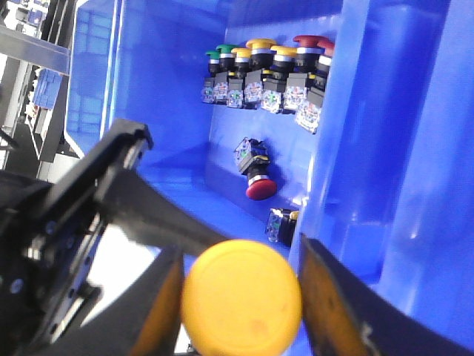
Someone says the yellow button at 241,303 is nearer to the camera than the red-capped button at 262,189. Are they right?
yes
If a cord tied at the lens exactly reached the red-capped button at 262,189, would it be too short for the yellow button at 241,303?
no
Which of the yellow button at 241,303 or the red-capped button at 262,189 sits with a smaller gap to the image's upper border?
the red-capped button
